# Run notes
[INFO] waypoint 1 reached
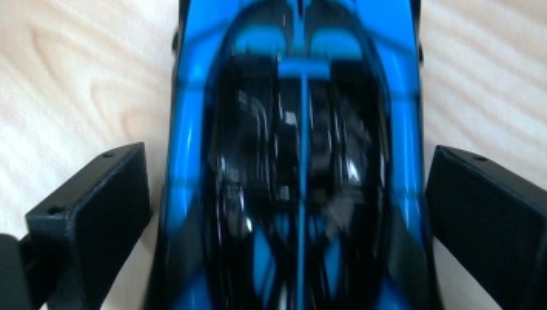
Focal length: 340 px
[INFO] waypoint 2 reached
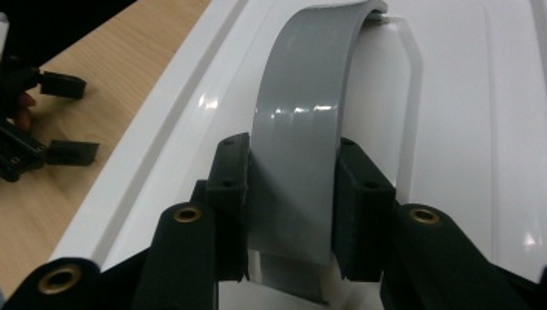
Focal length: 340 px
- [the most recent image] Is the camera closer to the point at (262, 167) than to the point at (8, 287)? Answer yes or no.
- yes
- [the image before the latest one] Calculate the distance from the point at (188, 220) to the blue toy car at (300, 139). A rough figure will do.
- I'd say 1 inch.
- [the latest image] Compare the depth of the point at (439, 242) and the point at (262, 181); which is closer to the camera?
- Pretty sure it's the point at (439, 242).
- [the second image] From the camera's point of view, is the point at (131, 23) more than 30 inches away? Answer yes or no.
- no
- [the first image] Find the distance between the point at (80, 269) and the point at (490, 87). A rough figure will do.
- Roughly 5 inches.
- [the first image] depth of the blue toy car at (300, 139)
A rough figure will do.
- I'd estimate 3 inches.
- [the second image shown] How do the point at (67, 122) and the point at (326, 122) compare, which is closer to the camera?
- The point at (326, 122) is closer to the camera.
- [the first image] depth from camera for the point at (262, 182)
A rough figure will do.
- Its depth is about 3 inches.
